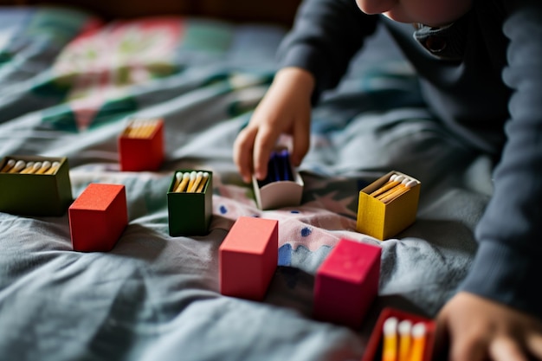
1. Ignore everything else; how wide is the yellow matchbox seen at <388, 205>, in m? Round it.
0.04
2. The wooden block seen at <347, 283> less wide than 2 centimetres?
No
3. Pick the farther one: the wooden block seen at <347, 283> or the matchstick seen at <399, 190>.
matchstick
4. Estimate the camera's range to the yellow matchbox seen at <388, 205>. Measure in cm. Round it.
63
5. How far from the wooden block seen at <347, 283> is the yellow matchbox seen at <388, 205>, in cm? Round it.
9
